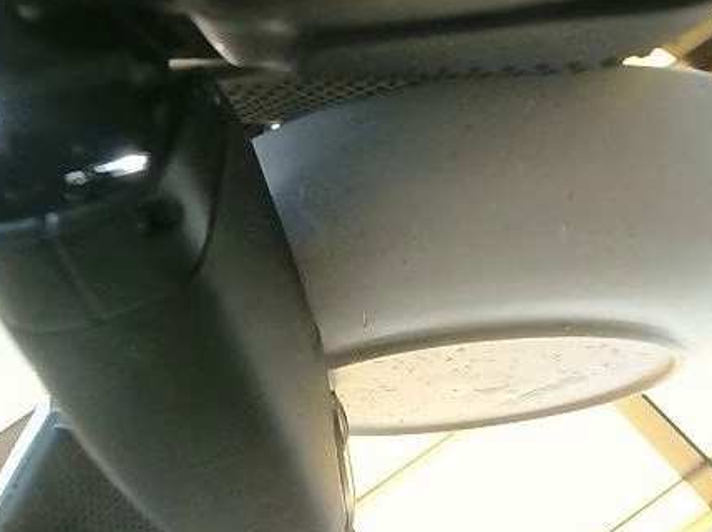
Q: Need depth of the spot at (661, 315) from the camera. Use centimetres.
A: It's about 9.2 centimetres away.
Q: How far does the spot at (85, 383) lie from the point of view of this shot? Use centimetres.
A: Approximately 6.1 centimetres.
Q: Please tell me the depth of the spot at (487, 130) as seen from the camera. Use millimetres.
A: Estimated at 81 millimetres.
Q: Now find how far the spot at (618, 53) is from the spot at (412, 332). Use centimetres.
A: Straight line: 4.9 centimetres.
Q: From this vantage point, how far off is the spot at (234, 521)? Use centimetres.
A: Somewhere near 7.6 centimetres.
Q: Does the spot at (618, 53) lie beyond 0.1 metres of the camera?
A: No.
